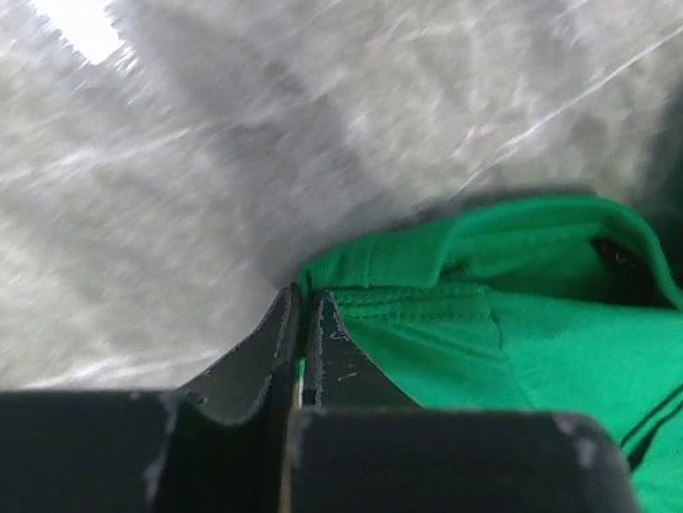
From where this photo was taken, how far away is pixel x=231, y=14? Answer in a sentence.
The estimated depth of pixel x=231, y=14 from the camera is 4.4in.
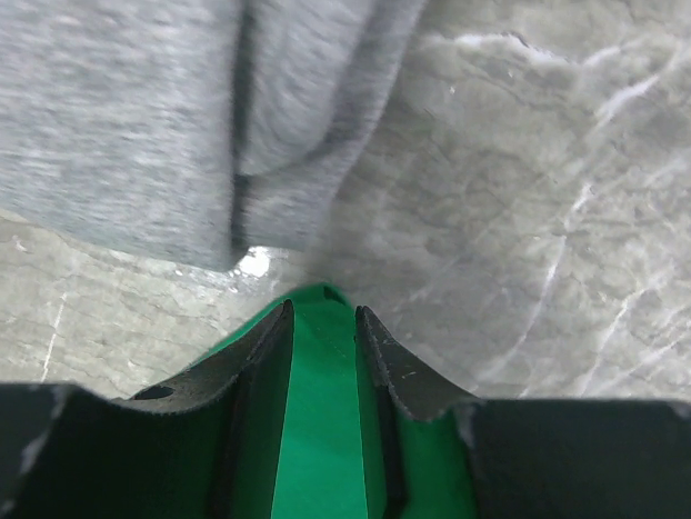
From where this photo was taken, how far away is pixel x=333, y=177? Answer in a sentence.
The estimated depth of pixel x=333, y=177 from the camera is 4.1in.
